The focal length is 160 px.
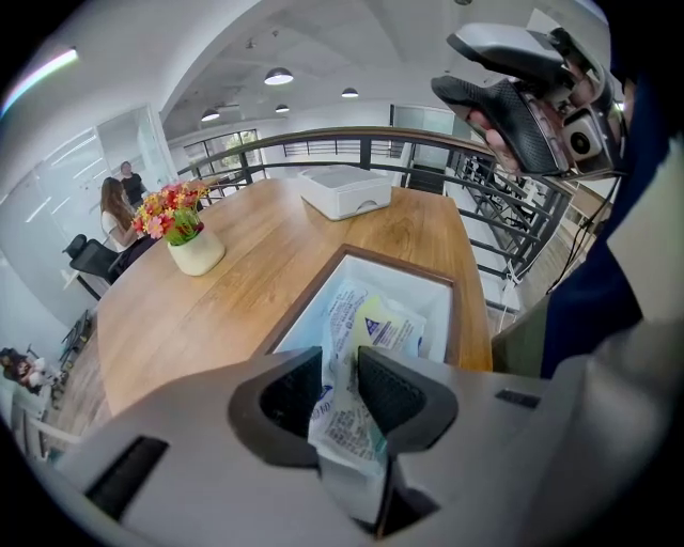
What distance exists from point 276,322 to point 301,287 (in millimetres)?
67

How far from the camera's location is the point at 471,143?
1.829 feet

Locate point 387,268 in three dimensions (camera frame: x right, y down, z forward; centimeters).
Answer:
(4.4, -0.2, 15.2)

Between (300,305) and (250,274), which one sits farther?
(250,274)

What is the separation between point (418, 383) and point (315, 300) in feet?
0.31

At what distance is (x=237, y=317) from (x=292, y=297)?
91 millimetres

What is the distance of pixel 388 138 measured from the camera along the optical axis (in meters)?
0.71

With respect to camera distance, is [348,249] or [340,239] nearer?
[348,249]

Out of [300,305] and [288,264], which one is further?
[288,264]

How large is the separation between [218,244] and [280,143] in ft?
3.72

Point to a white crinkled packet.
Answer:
(368, 331)

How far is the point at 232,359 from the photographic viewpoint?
0.17 m

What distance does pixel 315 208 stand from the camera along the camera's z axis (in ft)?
1.49

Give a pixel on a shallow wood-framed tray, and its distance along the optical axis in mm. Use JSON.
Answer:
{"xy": [398, 261], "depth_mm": 156}

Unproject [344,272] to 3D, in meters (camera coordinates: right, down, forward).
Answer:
(0.003, 0.003, 0.163)

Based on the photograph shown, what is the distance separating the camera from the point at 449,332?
0.10 m

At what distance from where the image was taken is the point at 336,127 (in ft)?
2.58

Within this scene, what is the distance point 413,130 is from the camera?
2.110ft

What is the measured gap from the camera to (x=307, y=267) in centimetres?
28.5
